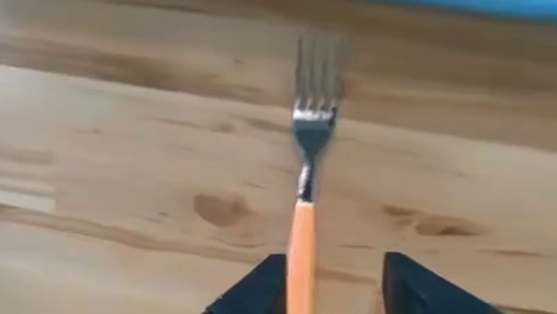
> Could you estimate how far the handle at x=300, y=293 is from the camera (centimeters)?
26.9 cm.
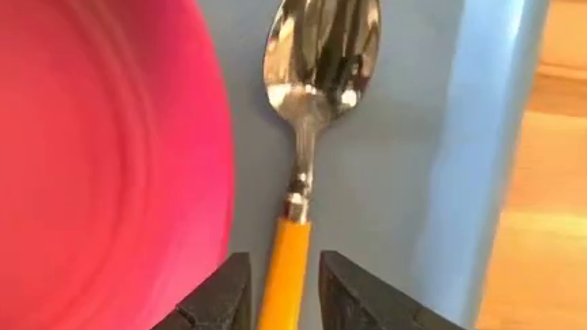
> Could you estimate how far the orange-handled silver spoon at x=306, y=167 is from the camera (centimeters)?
17.6 cm.
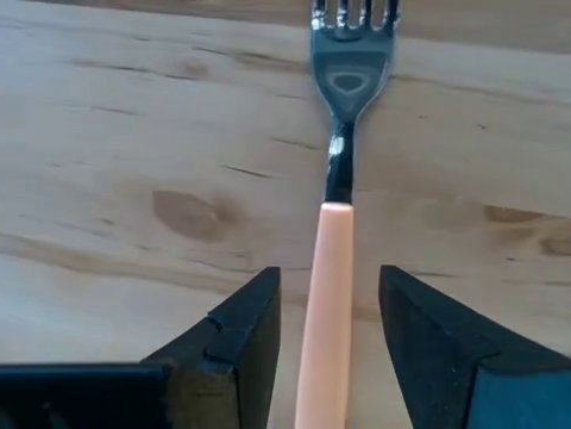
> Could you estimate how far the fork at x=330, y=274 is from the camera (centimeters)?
13.4 cm.
